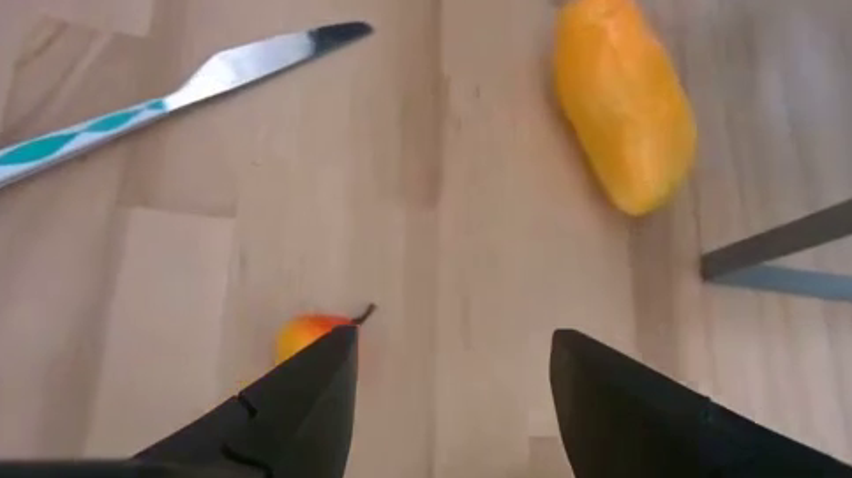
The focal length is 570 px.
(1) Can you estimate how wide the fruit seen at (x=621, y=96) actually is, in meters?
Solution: 0.054 meters.
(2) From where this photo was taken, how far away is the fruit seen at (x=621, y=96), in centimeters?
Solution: 27.7 centimeters.
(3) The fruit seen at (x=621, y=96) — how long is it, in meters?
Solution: 0.109 meters.
